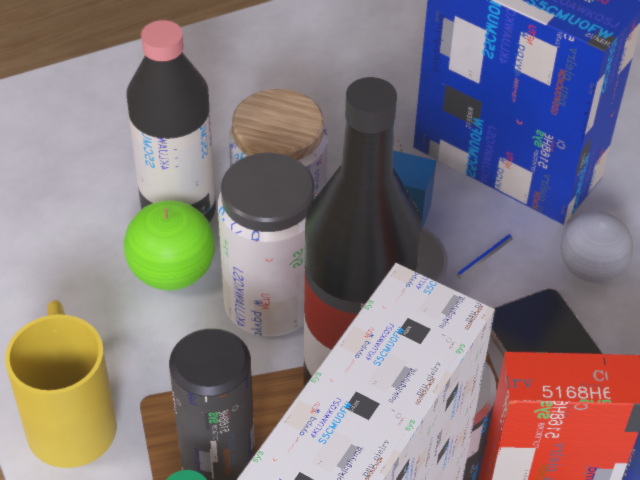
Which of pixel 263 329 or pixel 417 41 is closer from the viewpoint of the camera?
pixel 263 329

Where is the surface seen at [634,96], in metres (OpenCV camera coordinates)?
(0.285, -0.130, 1.233)

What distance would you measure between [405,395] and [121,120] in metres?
0.610

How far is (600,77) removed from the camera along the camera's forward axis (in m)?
1.008

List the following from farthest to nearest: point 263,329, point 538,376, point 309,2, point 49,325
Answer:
point 309,2
point 263,329
point 49,325
point 538,376

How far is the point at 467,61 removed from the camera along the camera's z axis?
1076 millimetres

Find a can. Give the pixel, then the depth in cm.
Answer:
(213, 403), 86.9 cm

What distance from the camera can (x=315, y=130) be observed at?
1064 mm

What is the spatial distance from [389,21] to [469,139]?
21.1cm

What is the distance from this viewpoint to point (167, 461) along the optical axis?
98.0cm

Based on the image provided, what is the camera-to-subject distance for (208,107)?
1.043m

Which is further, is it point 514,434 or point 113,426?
point 113,426

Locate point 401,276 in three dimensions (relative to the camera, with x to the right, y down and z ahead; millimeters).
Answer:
(43, 19, 712)

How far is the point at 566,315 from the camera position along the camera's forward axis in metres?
1.061

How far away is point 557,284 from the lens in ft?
3.582

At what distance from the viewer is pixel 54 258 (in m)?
1.101

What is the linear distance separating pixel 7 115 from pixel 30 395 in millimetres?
375

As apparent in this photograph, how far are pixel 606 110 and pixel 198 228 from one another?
33.3 centimetres
